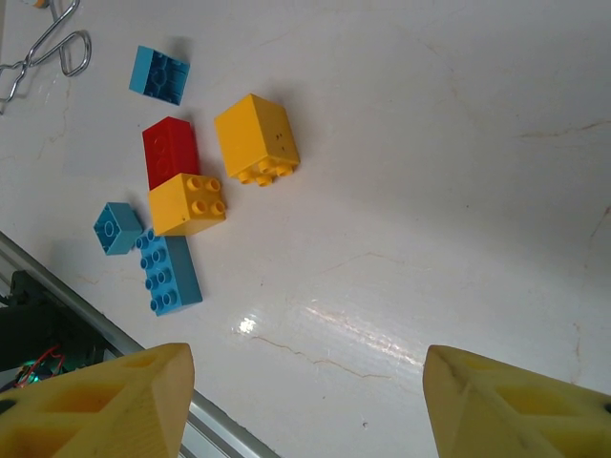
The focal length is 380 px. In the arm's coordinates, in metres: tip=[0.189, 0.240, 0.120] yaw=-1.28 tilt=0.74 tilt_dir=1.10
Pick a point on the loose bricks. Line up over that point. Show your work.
Loose bricks: at (188, 202)
Where the gripper would land: (428, 301)
Error right in the picture ≈ -0.142 m
Error up in the picture ≈ 0.053 m
Picture right, in the arm's axes = (cos(yaw), sin(yaw)) = (cos(-1.28), sin(-1.28)) = (0.287, -0.958)
Picture up, in the arm's axes = (-sin(yaw), cos(yaw)) = (0.958, 0.287)
Move = error right × picture right + error up × picture up = -0.142 × (0.287, -0.958) + 0.053 × (0.958, 0.287) = (0.010, 0.151) m
New position = tip + move = (0.189, 0.240) + (0.010, 0.151) = (0.199, 0.391) m
Length of the move = √(0.010² + 0.151²) = 0.151 m
Lined up before the move (within 0.02 m)? 0.151 ≥ 0.02, so no
